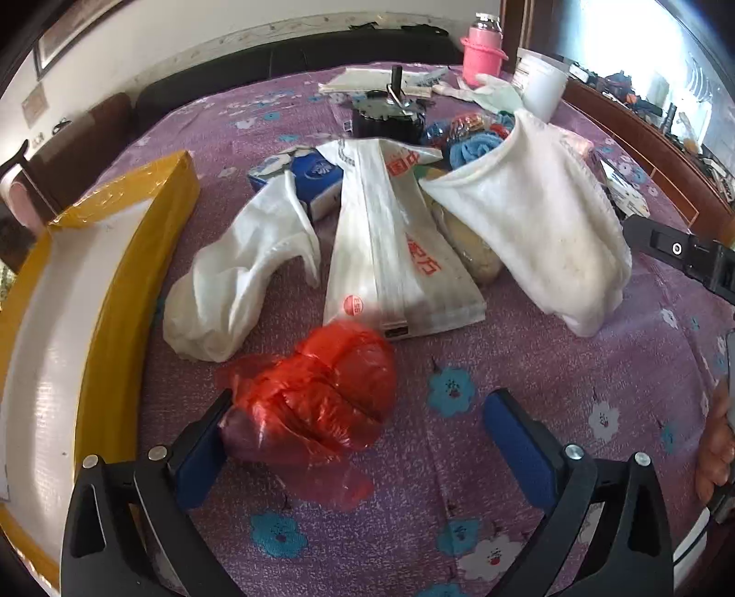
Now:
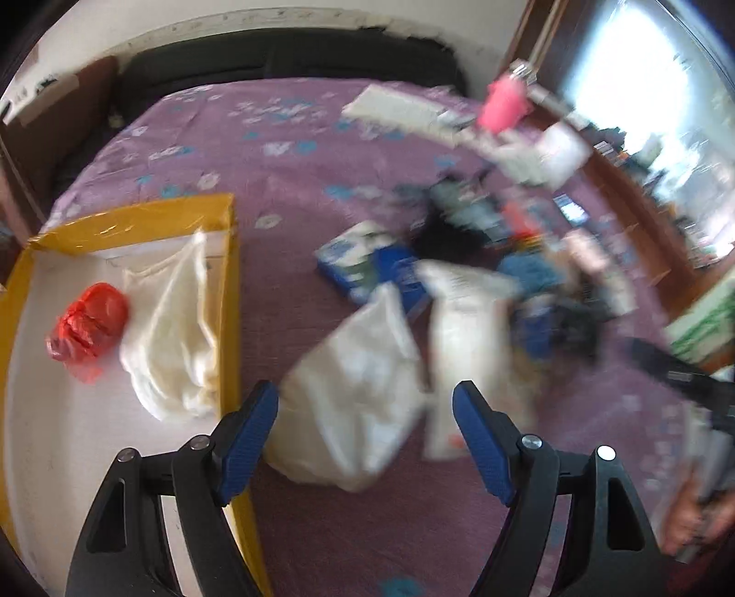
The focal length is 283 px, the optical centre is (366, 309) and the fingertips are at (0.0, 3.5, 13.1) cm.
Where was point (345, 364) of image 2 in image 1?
[237, 238]
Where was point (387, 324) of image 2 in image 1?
[278, 200]
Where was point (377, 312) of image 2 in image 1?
[269, 191]
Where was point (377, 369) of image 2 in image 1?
[263, 237]
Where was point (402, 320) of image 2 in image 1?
[295, 194]
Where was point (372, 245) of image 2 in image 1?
[293, 157]
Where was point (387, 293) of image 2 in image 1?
[283, 176]
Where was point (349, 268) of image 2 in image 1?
[267, 175]
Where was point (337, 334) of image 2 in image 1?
[237, 217]
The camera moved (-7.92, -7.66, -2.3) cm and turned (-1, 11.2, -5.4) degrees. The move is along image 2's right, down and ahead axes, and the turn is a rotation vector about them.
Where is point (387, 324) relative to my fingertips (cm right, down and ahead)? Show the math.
Match in image 1: (278, 200)
Lens distortion: small
With the camera's turn undone = (278, 200) rotated by (1, -11.2, 5.4) degrees = (224, 174)
Parallax in x = 224 − 387 = -163 px
Pixels from centre = 224 − 366 = -142 px
Depth = (focal length × move right − pixels from centre × move ahead) / parallax = (283 × (-7.92) − (-142) × (-2.3)) / (-163) = (-2241.36 − 326.6) / (-163) = -2567.96 / (-163) = 15.8 cm
Right of the camera = (x − centre x) × depth / focal length = (387 − 366) × 15.8 / 283 = 1.2 cm
Down from the camera = (y − centre y) × depth / focal length = (324 − 309) × 15.8 / 283 = 0.8 cm
From the fingertips = (right, down, depth) − fingertips = (1.2, 0.8, 15.8) − (0.0, 3.5, 13.1) = (1.2, -2.7, 2.7) cm
Between the fingers? no
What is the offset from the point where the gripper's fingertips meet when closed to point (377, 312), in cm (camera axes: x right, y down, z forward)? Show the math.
Match in image 1: (269, 191)
Lens distortion: significant, but it mostly cancels in the depth
With the camera's turn undone = (269, 191) rotated by (1, -11.2, 5.4) degrees = (214, 162)
Parallax in x = 214 − 377 = -163 px
Pixels from centre = 214 − 366 = -152 px
Depth = (focal length × move right − pixels from centre × move ahead) / parallax = (283 × (-7.92) − (-152) × (-2.3)) / (-163) = (-2241.36 − 349.6) / (-163) = -2590.96 / (-163) = 15.9 cm
Right of the camera = (x − centre x) × depth / focal length = (377 − 366) × 15.9 / 283 = 0.6 cm
Down from the camera = (y − centre y) × depth / focal length = (312 − 309) × 15.9 / 283 = 0.2 cm
From the fingertips = (right, down, depth) − fingertips = (0.6, 0.2, 15.9) − (0.0, 3.5, 13.1) = (0.6, -3.3, 2.8) cm
Between the fingers? no
